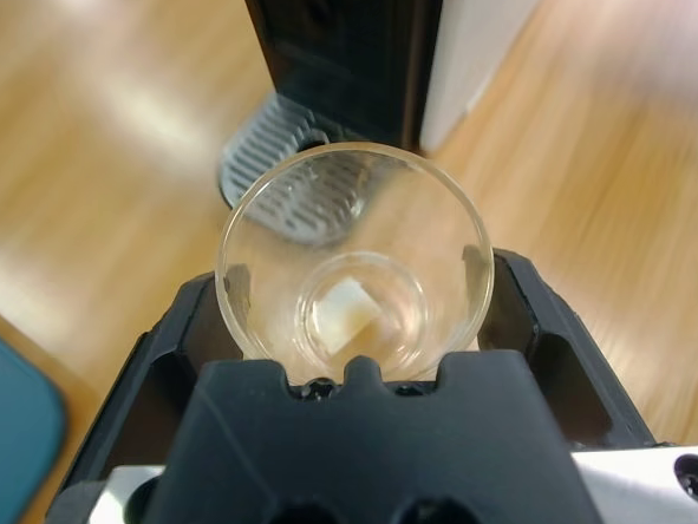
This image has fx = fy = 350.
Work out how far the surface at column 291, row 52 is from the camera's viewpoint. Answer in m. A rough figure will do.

The surface at column 291, row 52 sits about 0.18 metres away.

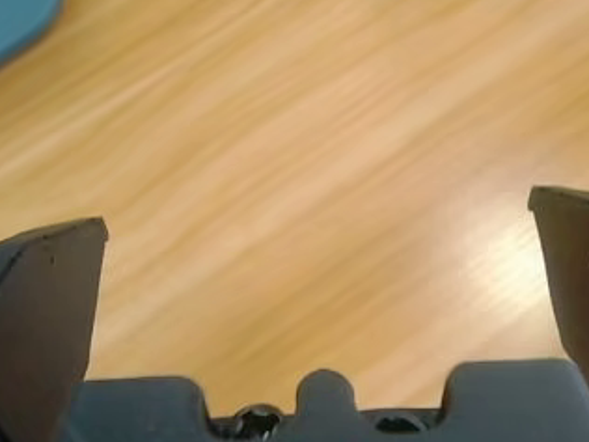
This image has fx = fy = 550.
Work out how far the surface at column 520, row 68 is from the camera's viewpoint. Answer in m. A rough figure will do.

The surface at column 520, row 68 sits about 0.26 metres away.

